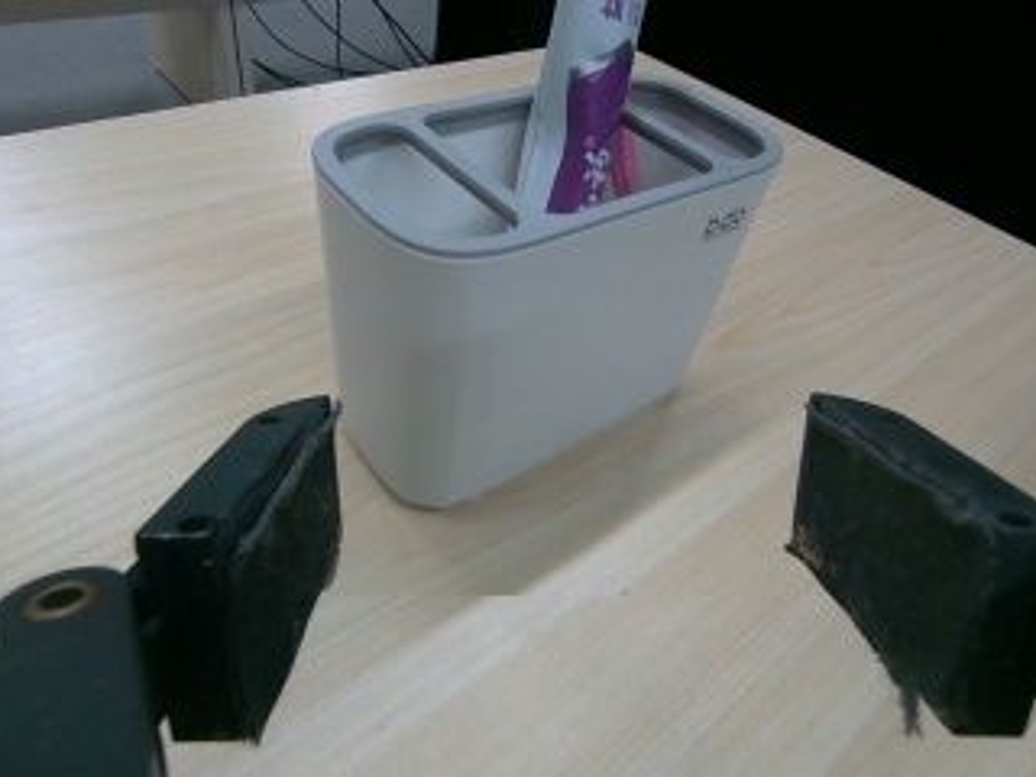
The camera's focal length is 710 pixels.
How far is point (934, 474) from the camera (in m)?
0.075
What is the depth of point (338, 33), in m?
2.018
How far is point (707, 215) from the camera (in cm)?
22.5
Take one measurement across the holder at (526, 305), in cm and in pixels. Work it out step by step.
Physical span: about 16.6 cm
Edge pixels: (337, 351), (753, 120)
Span in pixels = sqrt((753 - 337)^2 + (351 - 120)^2) = 476 px
